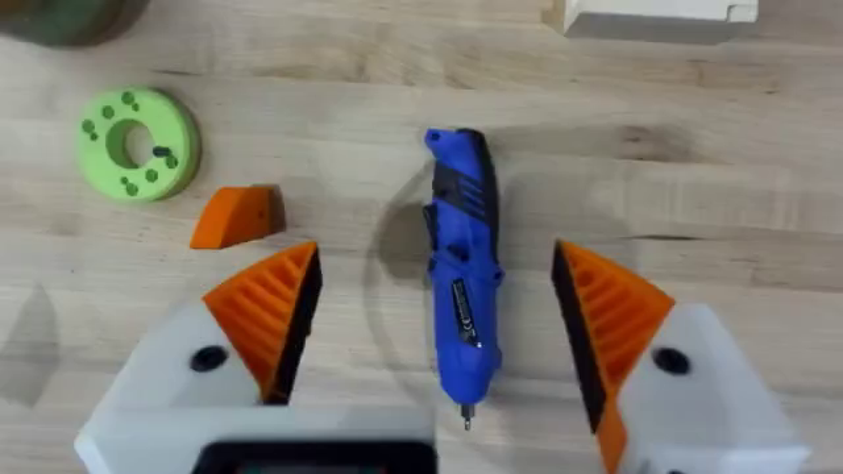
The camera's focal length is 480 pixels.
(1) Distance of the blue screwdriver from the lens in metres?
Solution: roughly 0.34 m
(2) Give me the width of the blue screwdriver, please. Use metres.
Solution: roughly 0.05 m
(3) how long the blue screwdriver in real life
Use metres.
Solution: roughly 0.23 m
